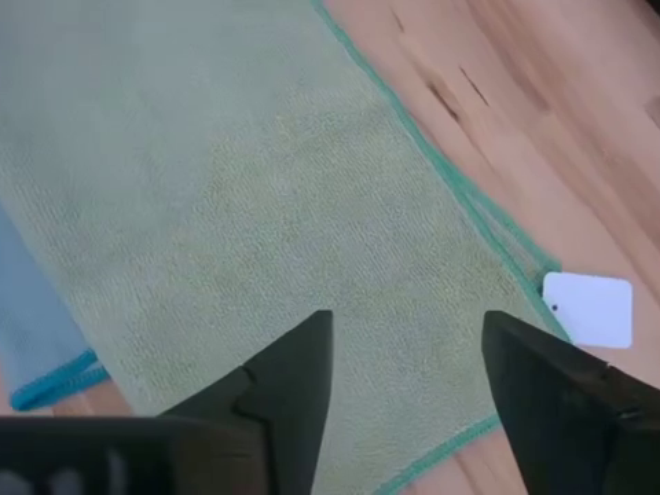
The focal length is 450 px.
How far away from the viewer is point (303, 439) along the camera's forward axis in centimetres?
7.6

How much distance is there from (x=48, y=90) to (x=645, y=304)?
348mm

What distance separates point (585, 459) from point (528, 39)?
26.3 cm

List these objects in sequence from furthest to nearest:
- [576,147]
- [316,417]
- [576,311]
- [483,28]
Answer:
[483,28] → [576,147] → [576,311] → [316,417]

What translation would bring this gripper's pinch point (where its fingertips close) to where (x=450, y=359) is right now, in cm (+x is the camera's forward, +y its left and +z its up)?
(11.0, -4.1, -3.7)

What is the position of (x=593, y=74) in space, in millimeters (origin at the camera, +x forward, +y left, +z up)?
(249, -155, 102)

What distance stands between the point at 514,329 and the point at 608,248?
0.579 feet

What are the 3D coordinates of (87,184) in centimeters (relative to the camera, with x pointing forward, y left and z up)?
(25.1, 13.0, 3.4)

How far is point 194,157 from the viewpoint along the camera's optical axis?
0.251 meters

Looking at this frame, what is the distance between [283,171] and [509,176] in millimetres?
124

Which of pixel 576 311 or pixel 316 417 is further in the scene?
pixel 576 311

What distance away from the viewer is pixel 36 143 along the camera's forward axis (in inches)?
10.16

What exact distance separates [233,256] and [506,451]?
0.167 m

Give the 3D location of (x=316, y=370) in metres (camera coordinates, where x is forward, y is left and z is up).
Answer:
(0.083, 0.002, -0.023)

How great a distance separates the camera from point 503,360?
0.290 feet

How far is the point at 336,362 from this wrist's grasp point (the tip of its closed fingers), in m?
0.120

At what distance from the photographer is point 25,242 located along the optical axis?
245 mm

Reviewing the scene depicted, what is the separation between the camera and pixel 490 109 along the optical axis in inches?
9.75

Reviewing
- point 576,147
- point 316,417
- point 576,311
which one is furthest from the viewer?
point 576,147

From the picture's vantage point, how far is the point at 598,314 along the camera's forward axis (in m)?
0.217

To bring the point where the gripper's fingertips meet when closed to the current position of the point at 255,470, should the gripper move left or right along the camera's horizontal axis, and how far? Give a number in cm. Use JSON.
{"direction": "left", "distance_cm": 2.9}

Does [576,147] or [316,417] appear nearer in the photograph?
[316,417]

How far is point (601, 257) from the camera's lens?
224mm

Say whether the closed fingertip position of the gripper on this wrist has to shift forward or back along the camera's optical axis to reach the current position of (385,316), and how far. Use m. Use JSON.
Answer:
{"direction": "forward", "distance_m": 0.117}

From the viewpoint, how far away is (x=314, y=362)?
0.081 metres

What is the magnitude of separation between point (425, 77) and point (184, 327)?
19.1 cm

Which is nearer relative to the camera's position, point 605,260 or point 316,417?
point 316,417
